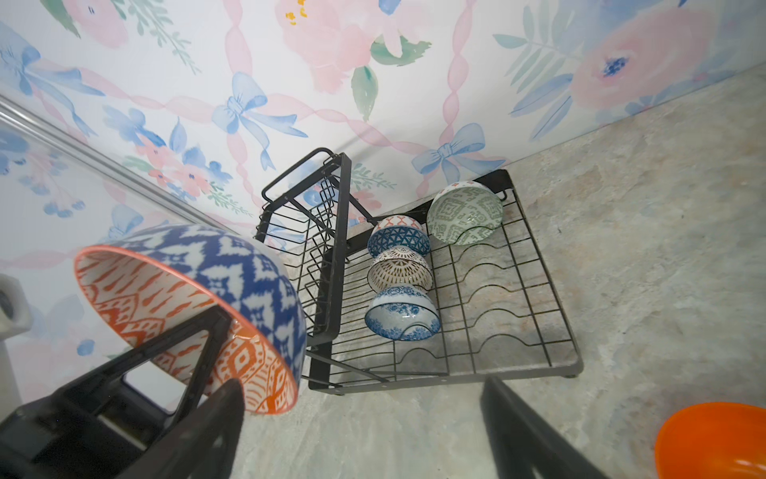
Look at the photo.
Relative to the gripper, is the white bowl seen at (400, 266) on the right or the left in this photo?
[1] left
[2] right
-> 2
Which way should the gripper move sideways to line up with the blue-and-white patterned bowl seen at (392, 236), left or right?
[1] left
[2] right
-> 2
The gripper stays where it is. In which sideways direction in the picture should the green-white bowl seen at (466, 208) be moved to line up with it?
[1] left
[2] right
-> 1
